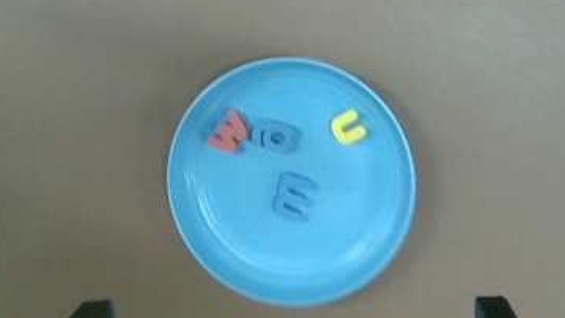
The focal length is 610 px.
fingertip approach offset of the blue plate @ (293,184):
13 in
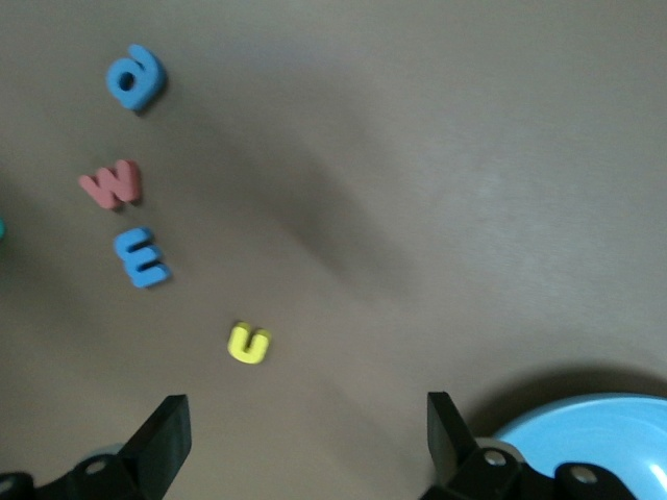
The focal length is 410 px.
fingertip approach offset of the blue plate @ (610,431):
3 in
